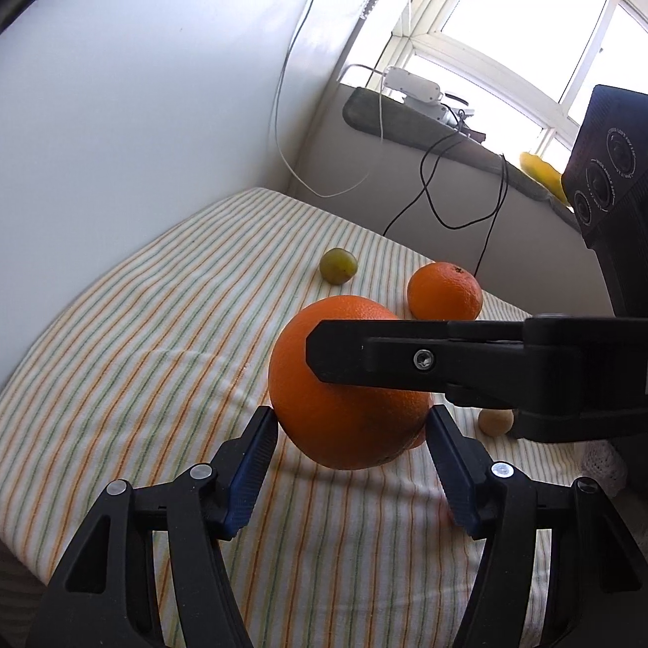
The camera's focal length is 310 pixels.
<question>Which is farther out, the striped cloth @ <151, 372> or the green fruit @ <337, 266>? Tell me briefly.</question>
<answer>The farther one is the green fruit.</answer>
<question>How wide must the gripper open to fit around the green fruit @ <337, 266>? Tell me briefly.</question>
<answer>The green fruit @ <337, 266>: about 3.3 cm.</answer>
<question>How far is the windowsill @ <406, 127> to the green fruit @ <337, 266>? Tell me briefly.</question>
<answer>It comes to 37.1 cm.</answer>
